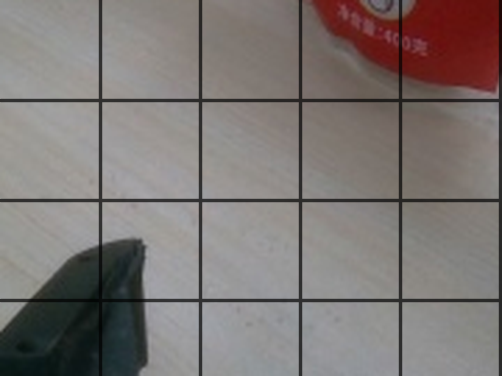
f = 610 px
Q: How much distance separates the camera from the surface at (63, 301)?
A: 77 mm
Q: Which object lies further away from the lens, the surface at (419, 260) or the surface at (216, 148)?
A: the surface at (216, 148)
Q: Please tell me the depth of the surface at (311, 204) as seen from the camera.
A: 175 mm
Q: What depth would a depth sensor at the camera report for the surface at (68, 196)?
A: 182 mm
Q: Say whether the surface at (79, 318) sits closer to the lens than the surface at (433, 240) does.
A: yes
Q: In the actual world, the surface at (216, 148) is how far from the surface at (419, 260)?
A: 70 mm
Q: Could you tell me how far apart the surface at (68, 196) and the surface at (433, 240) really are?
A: 107 mm
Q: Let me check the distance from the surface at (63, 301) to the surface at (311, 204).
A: 107 mm
